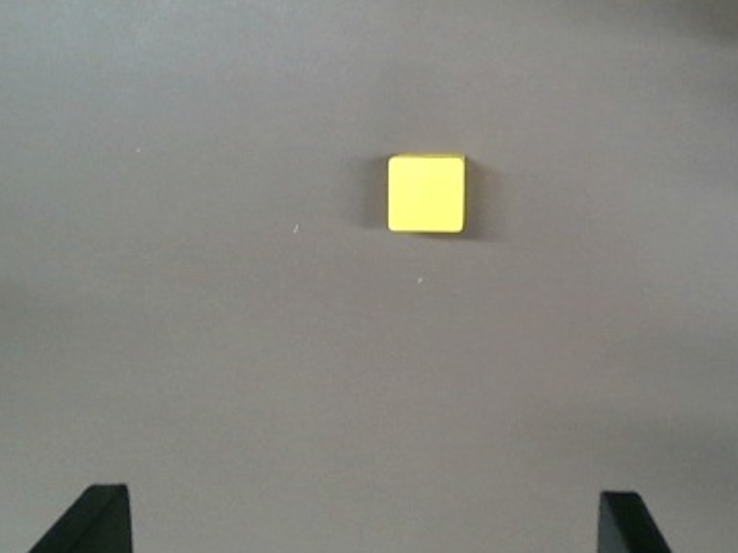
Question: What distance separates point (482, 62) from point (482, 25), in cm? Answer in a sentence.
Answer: Point (482, 62) and point (482, 25) sit about 2.6 centimetres from each other.

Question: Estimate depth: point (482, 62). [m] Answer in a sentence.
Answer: Point (482, 62) lies at roughly 0.555 metres from the camera.

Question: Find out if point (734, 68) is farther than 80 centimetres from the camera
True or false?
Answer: false

